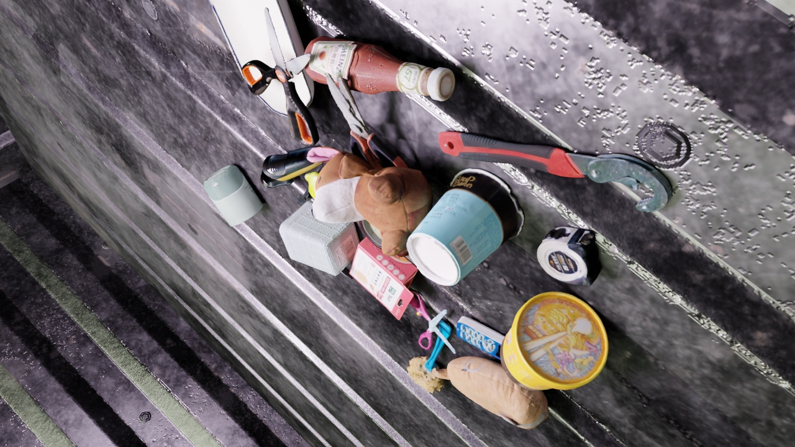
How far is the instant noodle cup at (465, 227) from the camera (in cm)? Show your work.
Edge pixels: (412, 263), (508, 186)
Actual span ≈ 15.1 cm
Span in the image = √((508 - 412)² + (263 - 186)²) = 123 px
Focal length ≈ 570 px
Depth = focal length · actual span / span in the image = 570 · 15.1 / 123 = 70.0 cm
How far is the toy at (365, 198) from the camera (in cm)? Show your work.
Edge pixels: (320, 170), (420, 221)
Actual span ≈ 15.1 cm
Span in the image = √((420 - 320)² + (221 - 170)²) = 112 px
Depth = focal length · actual span / span in the image = 570 · 15.1 / 112 = 76.8 cm
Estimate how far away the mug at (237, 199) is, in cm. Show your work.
Edge pixels: (216, 170), (248, 219)
Actual span ≈ 12.1 cm
Span in the image = √((248 - 216)² + (219 - 170)²) = 59 px
Depth = focal length · actual span / span in the image = 570 · 12.1 / 59 = 116.9 cm
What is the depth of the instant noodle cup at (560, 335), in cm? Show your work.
Edge pixels: (501, 343), (608, 343)
Actual span ≈ 13.9 cm
Span in the image = 608 - 501 = 107 px
Depth = focal length · actual span / span in the image = 570 · 13.9 / 107 = 74.0 cm
